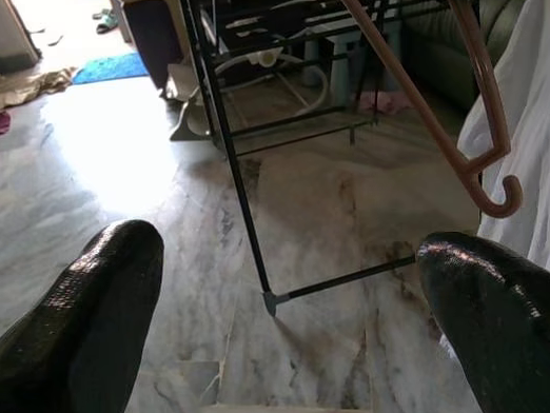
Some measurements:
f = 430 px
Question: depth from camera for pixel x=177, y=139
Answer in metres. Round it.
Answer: 1.54 m

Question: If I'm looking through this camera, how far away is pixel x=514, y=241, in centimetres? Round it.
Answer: 61 cm

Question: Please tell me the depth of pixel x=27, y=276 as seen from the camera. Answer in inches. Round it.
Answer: 46 in

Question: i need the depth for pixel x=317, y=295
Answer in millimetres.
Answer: 1001 mm

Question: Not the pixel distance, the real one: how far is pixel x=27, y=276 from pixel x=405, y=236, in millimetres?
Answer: 1022 mm

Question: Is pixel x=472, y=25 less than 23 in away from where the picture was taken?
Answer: yes

